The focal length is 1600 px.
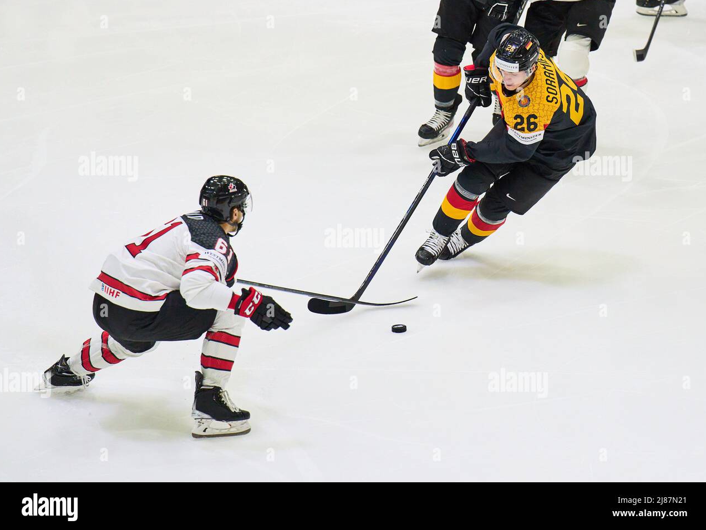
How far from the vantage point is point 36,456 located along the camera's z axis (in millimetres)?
4528

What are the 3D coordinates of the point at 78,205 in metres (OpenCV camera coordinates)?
(-1.30, -0.28, 7.59)

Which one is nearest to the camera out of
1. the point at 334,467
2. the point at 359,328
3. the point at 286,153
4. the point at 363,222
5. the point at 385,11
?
the point at 334,467

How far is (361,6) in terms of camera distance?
1278 centimetres

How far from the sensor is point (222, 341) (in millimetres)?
4676

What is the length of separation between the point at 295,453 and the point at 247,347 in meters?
1.16

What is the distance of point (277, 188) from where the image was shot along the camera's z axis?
793cm

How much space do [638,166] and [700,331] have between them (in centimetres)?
269

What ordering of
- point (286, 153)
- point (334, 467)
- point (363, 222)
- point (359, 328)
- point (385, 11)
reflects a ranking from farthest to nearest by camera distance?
point (385, 11) → point (286, 153) → point (363, 222) → point (359, 328) → point (334, 467)

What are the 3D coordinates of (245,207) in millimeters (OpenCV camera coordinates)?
(-318, -169, 4746)

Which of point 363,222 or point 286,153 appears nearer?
point 363,222

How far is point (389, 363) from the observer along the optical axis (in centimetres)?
544

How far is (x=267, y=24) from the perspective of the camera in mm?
12117

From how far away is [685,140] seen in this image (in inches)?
342

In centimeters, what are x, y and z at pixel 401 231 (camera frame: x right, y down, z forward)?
(21, -14, 675)

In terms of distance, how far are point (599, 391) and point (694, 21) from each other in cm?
730

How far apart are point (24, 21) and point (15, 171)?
14.6 feet

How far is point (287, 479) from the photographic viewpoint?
4.37m

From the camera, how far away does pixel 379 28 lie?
472 inches

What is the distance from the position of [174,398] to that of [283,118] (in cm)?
439

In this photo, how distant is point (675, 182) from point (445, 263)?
5.67 feet

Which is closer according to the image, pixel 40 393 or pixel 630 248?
pixel 40 393

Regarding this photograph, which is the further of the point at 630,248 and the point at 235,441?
the point at 630,248
